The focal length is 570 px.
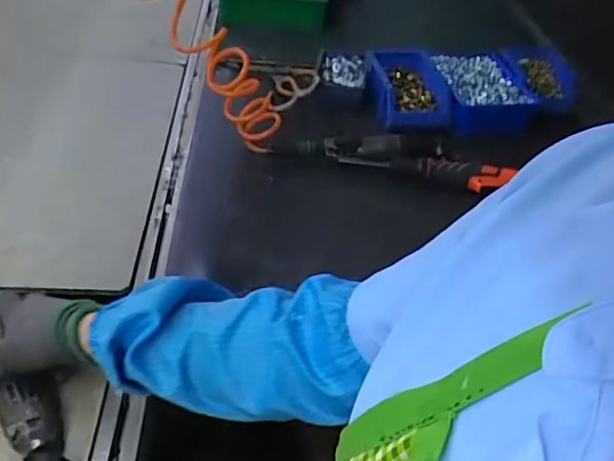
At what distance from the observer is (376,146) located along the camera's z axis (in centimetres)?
89.8

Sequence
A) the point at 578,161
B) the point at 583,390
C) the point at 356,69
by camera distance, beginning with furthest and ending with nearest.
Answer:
the point at 356,69 > the point at 578,161 > the point at 583,390

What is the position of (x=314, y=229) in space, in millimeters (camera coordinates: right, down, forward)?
(11, -2, 828)

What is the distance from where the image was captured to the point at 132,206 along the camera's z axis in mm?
782

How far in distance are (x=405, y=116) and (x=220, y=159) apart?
1.044 feet

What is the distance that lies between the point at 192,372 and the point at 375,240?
432 millimetres

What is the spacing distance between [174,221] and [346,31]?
77.6 centimetres

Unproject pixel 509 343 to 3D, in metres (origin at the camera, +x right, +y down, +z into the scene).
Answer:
(0.094, 0.053, 0.267)

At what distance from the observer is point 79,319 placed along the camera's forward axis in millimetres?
513

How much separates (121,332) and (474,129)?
0.698 meters

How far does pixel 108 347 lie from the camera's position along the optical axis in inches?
18.37

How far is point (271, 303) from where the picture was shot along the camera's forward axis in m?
0.469

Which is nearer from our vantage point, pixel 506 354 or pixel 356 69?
pixel 506 354

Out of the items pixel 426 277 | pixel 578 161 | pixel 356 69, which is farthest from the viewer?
pixel 356 69

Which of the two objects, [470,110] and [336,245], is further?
[470,110]

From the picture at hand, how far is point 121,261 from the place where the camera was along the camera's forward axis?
0.720 metres

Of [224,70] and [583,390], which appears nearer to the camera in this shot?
[583,390]

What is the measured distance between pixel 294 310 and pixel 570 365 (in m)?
0.261

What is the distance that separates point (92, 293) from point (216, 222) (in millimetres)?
192

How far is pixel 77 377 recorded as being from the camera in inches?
22.99

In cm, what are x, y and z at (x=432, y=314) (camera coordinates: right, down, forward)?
(7.2, 4.8, 33.0)

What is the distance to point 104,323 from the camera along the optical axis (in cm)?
47.4

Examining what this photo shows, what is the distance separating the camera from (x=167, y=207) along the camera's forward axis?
82.2 cm
